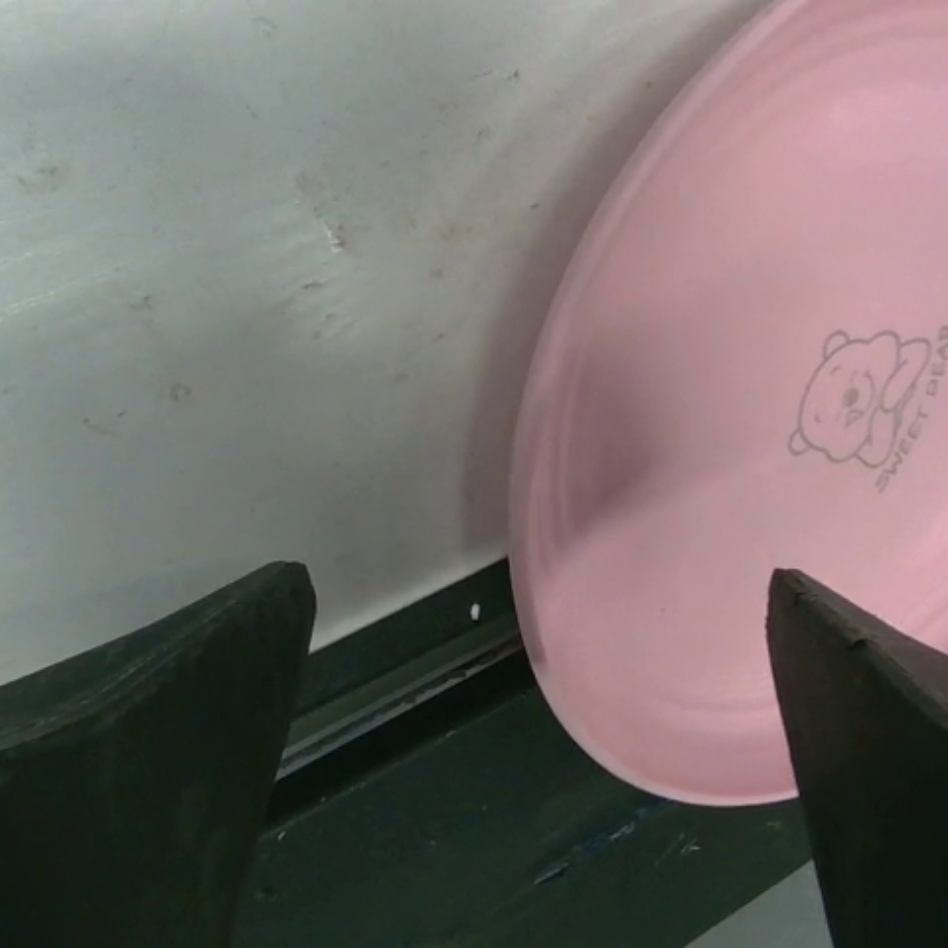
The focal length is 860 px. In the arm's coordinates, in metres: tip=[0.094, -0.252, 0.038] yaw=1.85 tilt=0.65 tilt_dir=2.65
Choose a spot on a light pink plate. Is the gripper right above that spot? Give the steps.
Light pink plate: at (893, 307)
Going straight down, the gripper lands at: (510, 553)
Gap right in the image ≈ 0.102 m
Gap up in the image ≈ 0.033 m
Image right, in the arm's axes = (cos(yaw), sin(yaw)) = (cos(1.85), sin(1.85)) = (-0.276, 0.961)
Image up, in the arm's axes = (-sin(yaw), cos(yaw)) = (-0.961, -0.276)
Move = gap right × image right + gap up × image up = 0.102 × (-0.276, 0.961) + 0.033 × (-0.961, -0.276) = (-0.060, 0.089) m
New position = tip + move = (0.094, -0.252) + (-0.060, 0.089) = (0.034, -0.163) m
Distance to move = √((-0.060)² + 0.089²) = 0.107 m
Lined up (within 0.02 m)? 0.107 ≥ 0.02, so no
